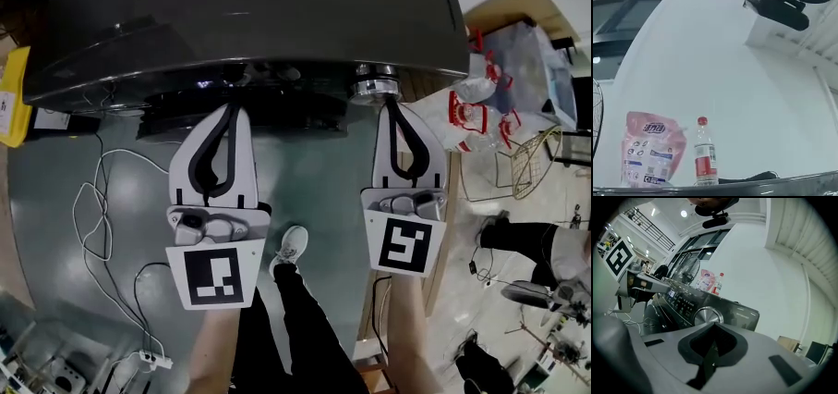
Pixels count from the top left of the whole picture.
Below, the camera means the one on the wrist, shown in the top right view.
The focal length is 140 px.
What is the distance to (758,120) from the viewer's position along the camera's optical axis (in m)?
1.08

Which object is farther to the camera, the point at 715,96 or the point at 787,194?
the point at 715,96

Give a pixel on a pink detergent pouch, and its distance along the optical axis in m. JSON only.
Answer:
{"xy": [654, 150], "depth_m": 0.392}

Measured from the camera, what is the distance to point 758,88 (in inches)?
51.10

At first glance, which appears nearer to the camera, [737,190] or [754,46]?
[737,190]

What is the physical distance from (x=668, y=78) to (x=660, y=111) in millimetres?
309

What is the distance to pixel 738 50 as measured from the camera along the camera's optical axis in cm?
157.7

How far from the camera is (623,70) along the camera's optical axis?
115.0cm

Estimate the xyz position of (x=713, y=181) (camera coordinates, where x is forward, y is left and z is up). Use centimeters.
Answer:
(33.3, 1.2, -22.4)

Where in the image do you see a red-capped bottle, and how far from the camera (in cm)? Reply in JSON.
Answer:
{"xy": [705, 154], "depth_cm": 36.9}

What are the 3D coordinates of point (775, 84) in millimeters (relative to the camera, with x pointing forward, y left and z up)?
(1394, -607, 162)

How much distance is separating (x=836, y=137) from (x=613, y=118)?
2.16 meters

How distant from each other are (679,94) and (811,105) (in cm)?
137.8

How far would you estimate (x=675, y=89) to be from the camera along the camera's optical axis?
1116 mm

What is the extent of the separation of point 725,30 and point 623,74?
4.063 feet

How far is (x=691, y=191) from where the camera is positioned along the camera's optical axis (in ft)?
0.33

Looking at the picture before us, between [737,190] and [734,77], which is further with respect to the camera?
[734,77]

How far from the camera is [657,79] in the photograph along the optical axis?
3.764 ft

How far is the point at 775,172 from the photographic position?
0.85 meters
